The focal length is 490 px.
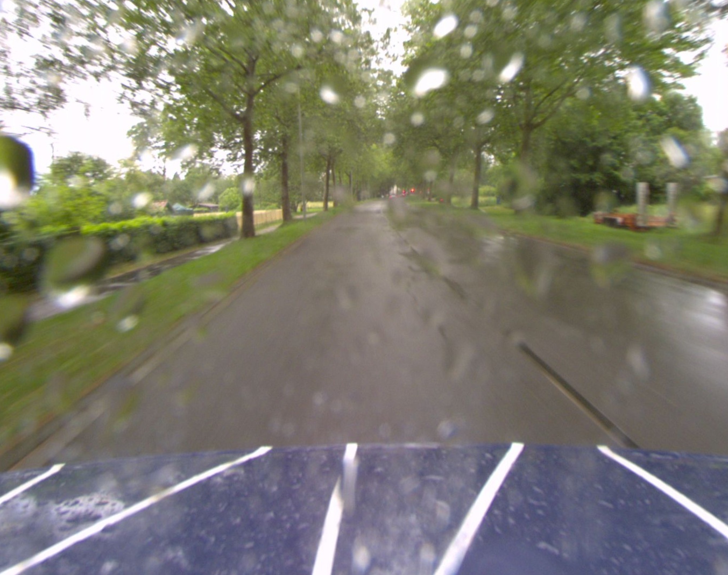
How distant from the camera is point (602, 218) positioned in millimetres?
28254

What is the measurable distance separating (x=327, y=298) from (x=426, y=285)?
6.10 feet

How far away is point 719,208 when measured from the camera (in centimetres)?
1202

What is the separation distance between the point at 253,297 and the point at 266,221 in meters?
43.8

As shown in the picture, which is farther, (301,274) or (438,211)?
(438,211)

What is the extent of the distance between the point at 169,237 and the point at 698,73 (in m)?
28.2

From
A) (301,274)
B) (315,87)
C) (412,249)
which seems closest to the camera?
(301,274)

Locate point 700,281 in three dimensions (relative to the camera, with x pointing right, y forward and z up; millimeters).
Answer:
(5392, 8155, 149)

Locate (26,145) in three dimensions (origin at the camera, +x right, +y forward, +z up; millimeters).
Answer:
(-11402, 15565, 4739)

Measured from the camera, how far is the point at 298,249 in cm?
1568

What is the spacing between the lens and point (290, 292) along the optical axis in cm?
884

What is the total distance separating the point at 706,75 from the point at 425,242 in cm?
1767

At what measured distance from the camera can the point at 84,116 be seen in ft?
48.5

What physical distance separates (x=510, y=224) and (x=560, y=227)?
2600 mm

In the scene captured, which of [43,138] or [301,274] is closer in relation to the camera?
[301,274]

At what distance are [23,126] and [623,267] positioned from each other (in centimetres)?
1542

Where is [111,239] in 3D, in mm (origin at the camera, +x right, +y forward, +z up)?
(-11124, 21117, 2116)

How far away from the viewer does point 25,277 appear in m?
16.2

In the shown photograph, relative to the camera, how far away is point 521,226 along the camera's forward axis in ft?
60.3

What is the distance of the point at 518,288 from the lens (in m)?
8.45

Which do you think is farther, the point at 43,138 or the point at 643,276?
the point at 43,138

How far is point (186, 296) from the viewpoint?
836 centimetres

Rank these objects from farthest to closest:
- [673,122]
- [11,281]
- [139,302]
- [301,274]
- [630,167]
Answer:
[673,122]
[630,167]
[11,281]
[301,274]
[139,302]
